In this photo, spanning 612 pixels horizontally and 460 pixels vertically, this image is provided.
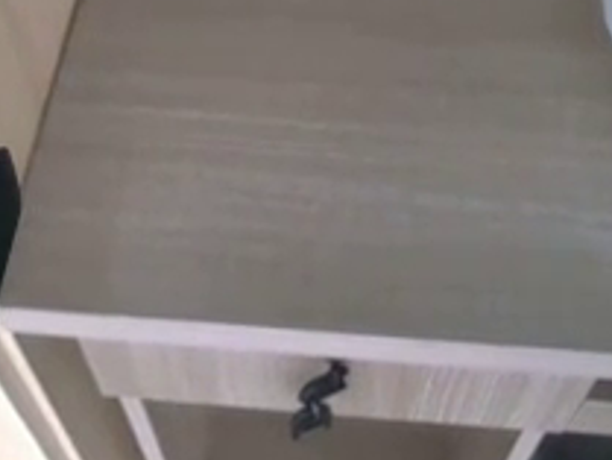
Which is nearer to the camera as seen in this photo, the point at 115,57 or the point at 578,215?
the point at 578,215

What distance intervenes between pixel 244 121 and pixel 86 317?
5.75 inches

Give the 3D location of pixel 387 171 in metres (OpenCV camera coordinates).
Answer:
(0.045, -0.032, 0.536)

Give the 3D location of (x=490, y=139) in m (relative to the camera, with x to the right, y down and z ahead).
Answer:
(0.104, -0.051, 0.551)

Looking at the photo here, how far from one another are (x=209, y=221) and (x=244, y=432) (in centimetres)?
63.1

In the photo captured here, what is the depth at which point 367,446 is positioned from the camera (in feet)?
3.615

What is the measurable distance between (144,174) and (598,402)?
29.6 cm

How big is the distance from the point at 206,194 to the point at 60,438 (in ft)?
0.764

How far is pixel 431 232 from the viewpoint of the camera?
1.692 ft

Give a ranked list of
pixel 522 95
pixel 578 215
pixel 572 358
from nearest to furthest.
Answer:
1. pixel 572 358
2. pixel 578 215
3. pixel 522 95

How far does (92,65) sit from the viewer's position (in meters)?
0.574

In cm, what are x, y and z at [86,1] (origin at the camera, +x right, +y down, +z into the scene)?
(-13.7, -14.2, 60.4)

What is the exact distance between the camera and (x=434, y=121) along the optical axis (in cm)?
55.7

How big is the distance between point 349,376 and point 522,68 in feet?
0.683

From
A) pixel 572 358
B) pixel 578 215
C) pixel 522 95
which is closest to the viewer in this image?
pixel 572 358

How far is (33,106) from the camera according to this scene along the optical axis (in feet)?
1.751

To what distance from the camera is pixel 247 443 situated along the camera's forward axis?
43.16 inches

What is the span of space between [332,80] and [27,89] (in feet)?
0.568

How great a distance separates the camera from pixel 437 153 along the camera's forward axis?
54.4cm

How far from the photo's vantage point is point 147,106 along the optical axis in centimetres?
55.8

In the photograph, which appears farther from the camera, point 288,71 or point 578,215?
point 288,71

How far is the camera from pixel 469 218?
0.521 meters
